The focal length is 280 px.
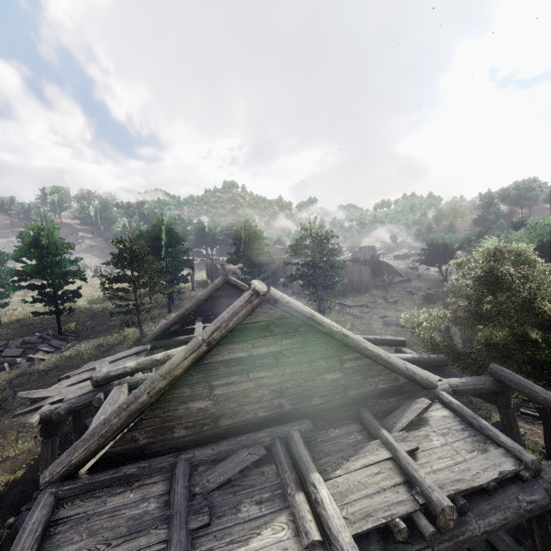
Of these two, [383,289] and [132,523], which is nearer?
[132,523]

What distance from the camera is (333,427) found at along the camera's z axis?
618cm

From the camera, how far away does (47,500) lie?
4.64 metres

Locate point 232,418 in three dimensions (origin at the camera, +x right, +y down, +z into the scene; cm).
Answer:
(-93, 305, 587)

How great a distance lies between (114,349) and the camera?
2250cm

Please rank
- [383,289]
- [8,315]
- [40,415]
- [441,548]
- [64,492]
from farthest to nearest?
[383,289] > [8,315] > [40,415] > [64,492] > [441,548]

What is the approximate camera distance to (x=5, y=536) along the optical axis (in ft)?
22.6

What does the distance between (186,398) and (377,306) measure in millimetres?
39517

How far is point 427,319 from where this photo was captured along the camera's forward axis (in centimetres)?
1111

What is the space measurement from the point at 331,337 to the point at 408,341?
20920mm

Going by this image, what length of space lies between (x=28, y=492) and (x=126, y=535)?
34.2ft

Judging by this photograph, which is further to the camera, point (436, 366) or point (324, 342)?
point (436, 366)

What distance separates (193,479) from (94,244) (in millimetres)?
88568

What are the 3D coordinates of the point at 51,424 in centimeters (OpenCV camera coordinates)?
(-716, 474, 880)

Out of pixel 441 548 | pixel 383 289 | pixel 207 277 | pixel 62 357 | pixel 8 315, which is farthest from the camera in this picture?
pixel 207 277

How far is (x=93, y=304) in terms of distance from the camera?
35.4m

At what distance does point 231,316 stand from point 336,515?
3.69 meters

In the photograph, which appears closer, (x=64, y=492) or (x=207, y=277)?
(x=64, y=492)

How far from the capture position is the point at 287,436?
578 cm

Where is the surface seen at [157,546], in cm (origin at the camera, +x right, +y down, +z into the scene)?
(-175, 403, 411)

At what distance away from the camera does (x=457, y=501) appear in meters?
4.66

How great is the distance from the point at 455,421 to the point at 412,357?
3.54 meters

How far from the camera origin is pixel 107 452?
5293 mm
